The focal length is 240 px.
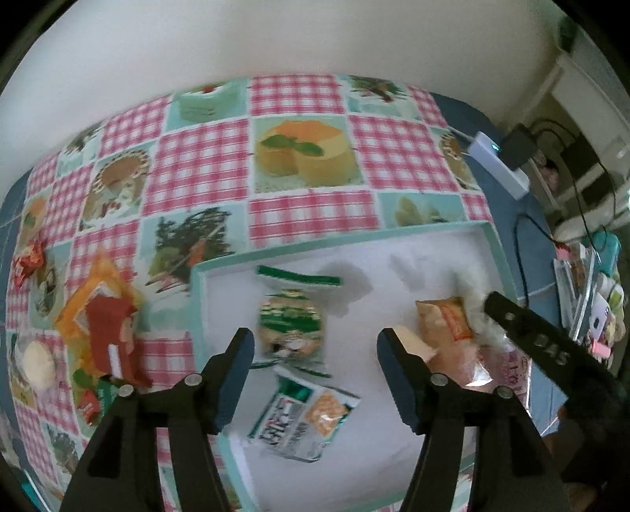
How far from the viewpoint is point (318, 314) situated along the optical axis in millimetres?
170

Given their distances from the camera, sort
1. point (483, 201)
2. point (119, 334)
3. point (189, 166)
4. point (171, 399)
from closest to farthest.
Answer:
point (171, 399)
point (119, 334)
point (189, 166)
point (483, 201)

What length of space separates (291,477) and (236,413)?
7.6 centimetres

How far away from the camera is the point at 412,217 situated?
9.06 inches

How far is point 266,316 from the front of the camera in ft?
0.549

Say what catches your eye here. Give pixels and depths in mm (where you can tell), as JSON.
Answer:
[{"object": "orange-red pack", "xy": [106, 318]}, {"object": "orange pack", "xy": [444, 318], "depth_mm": 168}, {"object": "round green-and-white snack pack", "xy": [291, 318], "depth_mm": 168}, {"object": "grey cracker pack", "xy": [303, 422], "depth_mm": 141}]

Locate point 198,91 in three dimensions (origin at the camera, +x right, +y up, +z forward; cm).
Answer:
(-16.2, 25.1, 24.2)

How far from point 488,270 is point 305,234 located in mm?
201

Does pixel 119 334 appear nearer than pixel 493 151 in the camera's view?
Yes

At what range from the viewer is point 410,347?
157 mm

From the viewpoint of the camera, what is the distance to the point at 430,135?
274mm

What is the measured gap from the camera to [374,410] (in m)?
0.172

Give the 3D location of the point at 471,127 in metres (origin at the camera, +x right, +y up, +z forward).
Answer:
(0.281, 0.256, 0.307)

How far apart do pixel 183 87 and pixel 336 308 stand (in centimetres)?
38.1

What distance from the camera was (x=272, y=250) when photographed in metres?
0.179

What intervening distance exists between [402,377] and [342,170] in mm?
216

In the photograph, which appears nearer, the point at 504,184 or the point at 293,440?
the point at 293,440

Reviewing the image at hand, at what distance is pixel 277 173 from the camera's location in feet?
0.758
